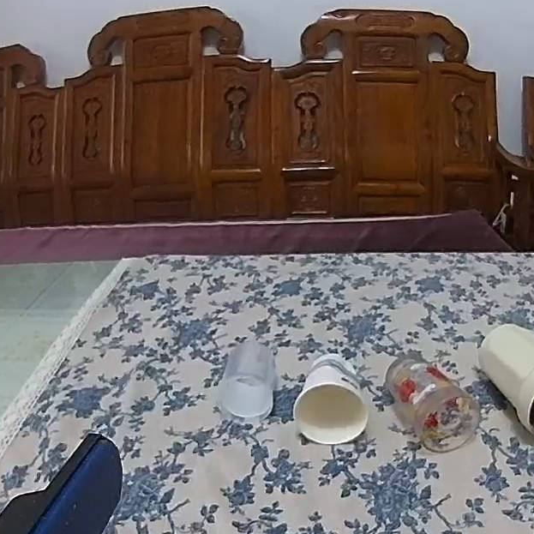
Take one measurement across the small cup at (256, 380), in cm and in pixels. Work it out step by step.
True span ≈ 5.8 cm
Endpoints: (223, 375), (275, 383)
Apparent span = √((275 − 223)² + (383 − 375)²) = 53 px
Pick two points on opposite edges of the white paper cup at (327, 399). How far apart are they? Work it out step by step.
True span ≈ 7.1 cm
Endpoints: (302, 387), (367, 418)
Apparent span = √((367 − 302)² + (418 − 387)²) = 72 px
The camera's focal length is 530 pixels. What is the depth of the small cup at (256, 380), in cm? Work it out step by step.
Distance = focal length × true span ÷ apparent span = 530 × 5.8 ÷ 53 = 58.0 cm
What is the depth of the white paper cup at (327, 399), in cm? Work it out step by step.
Distance = focal length × true span ÷ apparent span = 530 × 7.1 ÷ 72 = 52.3 cm
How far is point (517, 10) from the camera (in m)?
1.491
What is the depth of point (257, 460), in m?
0.483
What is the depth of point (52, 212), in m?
1.579
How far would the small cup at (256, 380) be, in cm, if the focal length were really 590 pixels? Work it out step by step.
Distance = focal length × true span ÷ apparent span = 590 × 5.8 ÷ 53 = 64.6 cm
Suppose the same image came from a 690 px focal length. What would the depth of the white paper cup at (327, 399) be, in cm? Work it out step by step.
Distance = focal length × true span ÷ apparent span = 690 × 7.1 ÷ 72 = 68.0 cm
